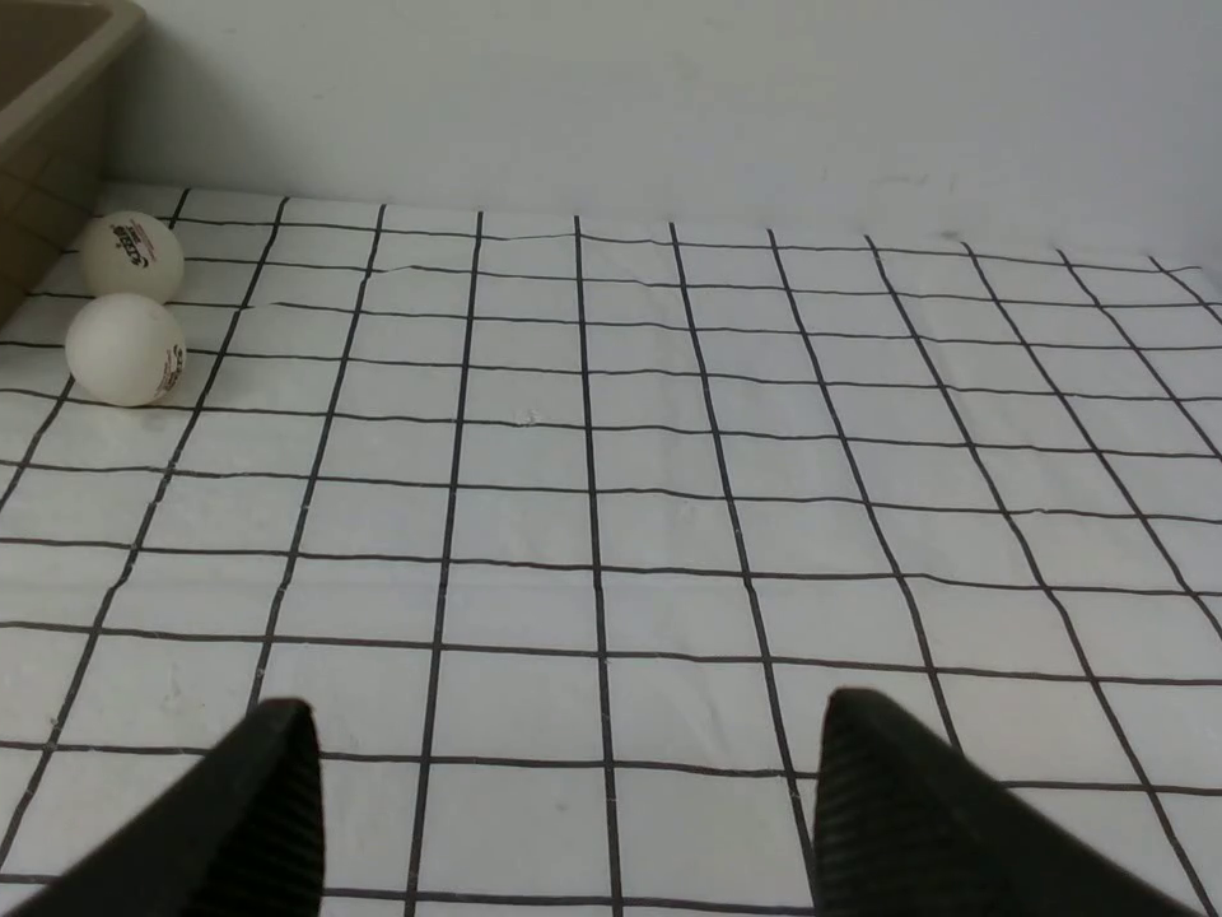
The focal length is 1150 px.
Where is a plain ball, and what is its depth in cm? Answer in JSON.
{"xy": [122, 341], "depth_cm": 40.6}
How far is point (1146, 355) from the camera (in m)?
0.517
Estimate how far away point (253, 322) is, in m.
0.484
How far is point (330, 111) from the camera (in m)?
0.556
